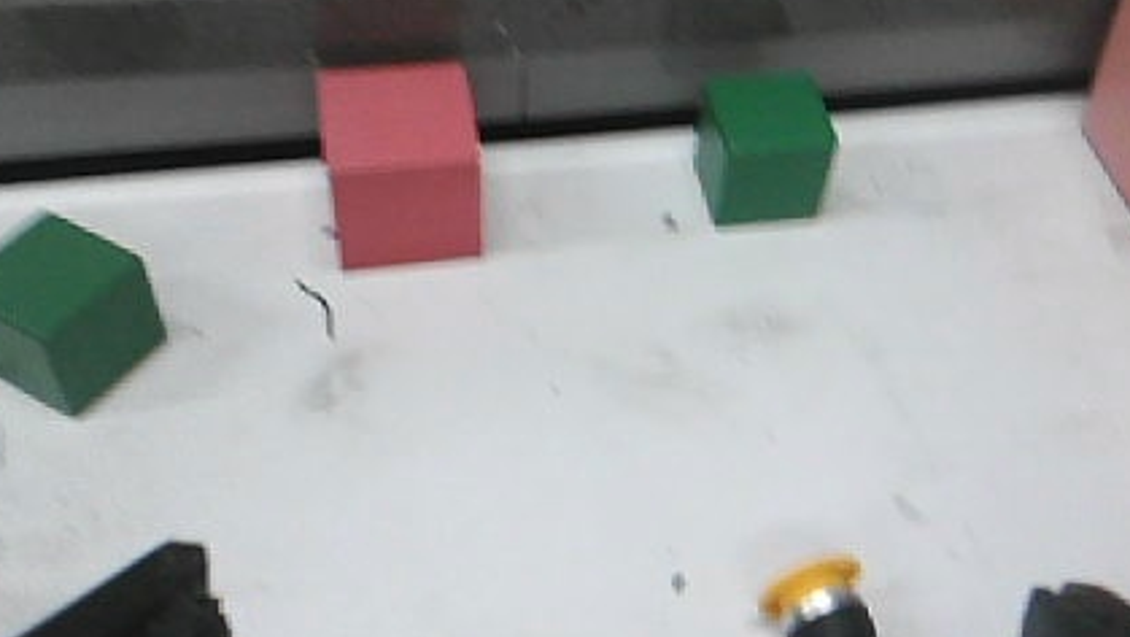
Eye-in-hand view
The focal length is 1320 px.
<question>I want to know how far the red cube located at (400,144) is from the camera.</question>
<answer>It's 51.0 centimetres away.</answer>
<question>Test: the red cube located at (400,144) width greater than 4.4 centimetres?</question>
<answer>yes</answer>
